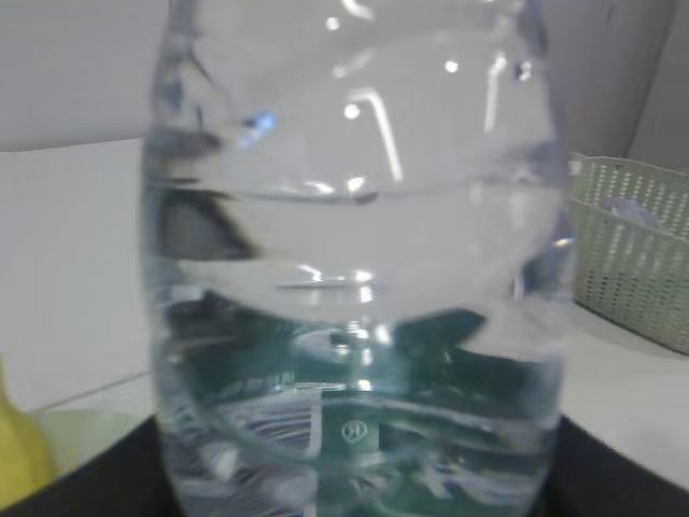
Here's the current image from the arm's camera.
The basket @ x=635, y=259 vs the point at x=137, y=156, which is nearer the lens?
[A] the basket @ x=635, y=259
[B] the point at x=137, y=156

A

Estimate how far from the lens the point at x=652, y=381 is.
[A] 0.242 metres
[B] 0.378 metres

B

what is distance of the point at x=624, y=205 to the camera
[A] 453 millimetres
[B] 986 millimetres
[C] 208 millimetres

A

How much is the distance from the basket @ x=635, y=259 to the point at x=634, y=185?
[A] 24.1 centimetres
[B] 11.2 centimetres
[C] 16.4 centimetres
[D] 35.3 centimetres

C

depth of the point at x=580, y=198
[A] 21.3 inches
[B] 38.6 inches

A

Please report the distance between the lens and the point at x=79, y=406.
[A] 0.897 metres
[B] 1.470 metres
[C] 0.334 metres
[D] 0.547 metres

C

